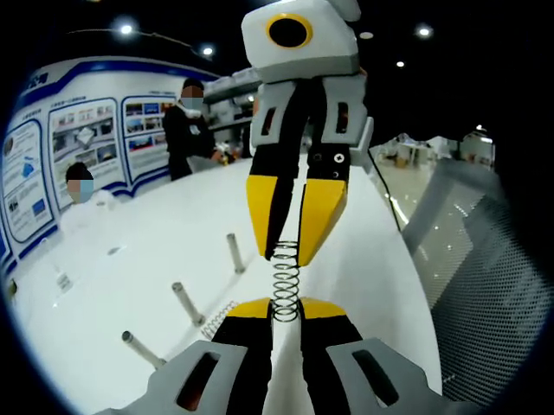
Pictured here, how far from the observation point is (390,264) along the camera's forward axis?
21.8cm

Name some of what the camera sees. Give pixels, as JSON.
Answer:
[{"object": "mesh chair", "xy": [493, 260]}, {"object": "mesh-backed chair", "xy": [485, 277]}]

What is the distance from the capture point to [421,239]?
0.250 meters

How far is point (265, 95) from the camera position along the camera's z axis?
118 mm

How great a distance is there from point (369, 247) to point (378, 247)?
1.7 cm

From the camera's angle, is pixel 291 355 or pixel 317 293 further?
pixel 317 293

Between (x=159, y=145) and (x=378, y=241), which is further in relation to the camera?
(x=159, y=145)

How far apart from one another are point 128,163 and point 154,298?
225.0 centimetres

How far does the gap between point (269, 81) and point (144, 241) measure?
0.422 metres

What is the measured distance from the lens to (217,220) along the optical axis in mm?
418

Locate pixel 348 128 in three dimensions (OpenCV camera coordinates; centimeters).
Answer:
(3.8, -4.7, 9.1)

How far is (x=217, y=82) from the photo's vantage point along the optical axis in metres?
2.094

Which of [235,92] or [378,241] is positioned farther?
[235,92]

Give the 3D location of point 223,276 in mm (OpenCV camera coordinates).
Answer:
(-80, 90, 237)

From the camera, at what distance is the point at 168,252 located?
29.8 centimetres

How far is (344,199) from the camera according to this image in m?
0.090

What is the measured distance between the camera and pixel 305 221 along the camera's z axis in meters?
0.091

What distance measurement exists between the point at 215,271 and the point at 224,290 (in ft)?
0.148
